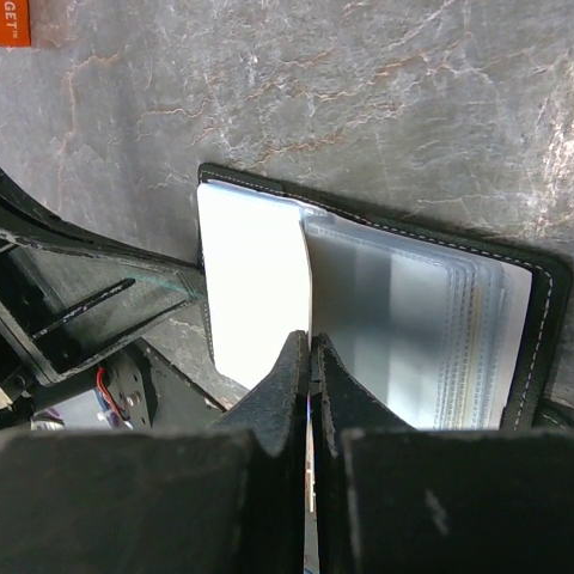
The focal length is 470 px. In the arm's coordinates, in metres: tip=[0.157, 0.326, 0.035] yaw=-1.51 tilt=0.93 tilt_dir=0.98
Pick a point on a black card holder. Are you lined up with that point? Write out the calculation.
Black card holder: at (553, 278)
Spot straight below the gripper: (347, 326)
Error right in the picture ≈ 0.061 m
Error up in the picture ≈ 0.032 m
Picture right, in the arm's axes = (cos(yaw), sin(yaw)) = (cos(-1.51), sin(-1.51)) = (0.061, -0.998)
Picture up, in the arm's axes = (-sin(yaw), cos(yaw)) = (0.998, 0.061)
Move = error right × picture right + error up × picture up = 0.061 × (0.061, -0.998) + 0.032 × (0.998, 0.061) = (0.036, -0.059) m
Goal = tip + move = (0.157, 0.326) + (0.036, -0.059) = (0.193, 0.267) m
Length of the move = √(0.036² + (-0.059)²) = 0.069 m
Lined up (within 0.02 m)? 0.069 ≥ 0.02, so no
